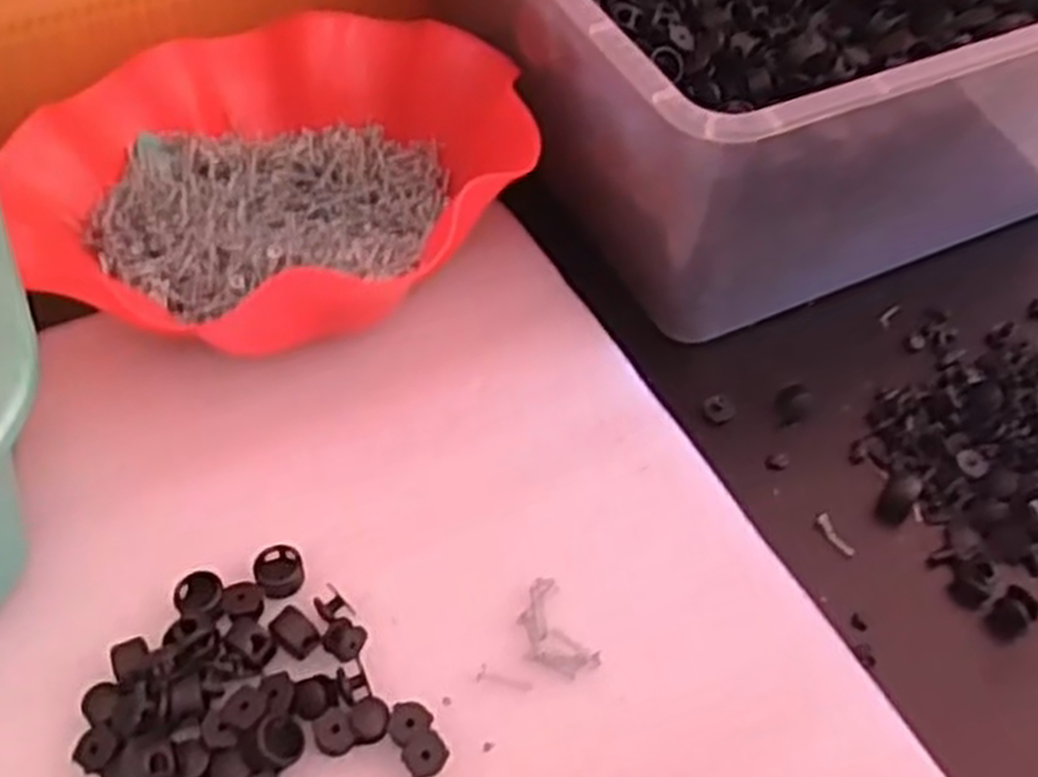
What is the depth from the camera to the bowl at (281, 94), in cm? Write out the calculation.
Opposite edges: (12, 255), (529, 114)
Physical span across the view ≈ 23.8 cm
Span in pixels = √((529 - 12)² + (255 - 114)²) = 536 px
Focal length ≈ 1030 px
Distance from the camera = focal length · physical span / span in pixels = 1030 · 23.8 / 536 = 45.7 cm
